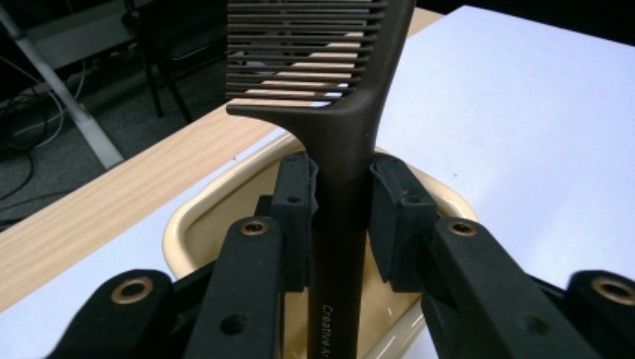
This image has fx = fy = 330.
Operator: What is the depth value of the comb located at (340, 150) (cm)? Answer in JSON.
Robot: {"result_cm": 8.8}
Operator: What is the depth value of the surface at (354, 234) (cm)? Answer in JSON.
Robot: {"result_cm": 9.5}
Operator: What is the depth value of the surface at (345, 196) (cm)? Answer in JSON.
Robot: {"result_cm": 9.2}
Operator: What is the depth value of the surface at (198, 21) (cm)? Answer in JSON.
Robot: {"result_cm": 95.5}
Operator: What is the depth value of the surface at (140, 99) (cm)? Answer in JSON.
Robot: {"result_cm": 140.1}
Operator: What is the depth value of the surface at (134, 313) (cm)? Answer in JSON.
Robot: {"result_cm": 5.4}
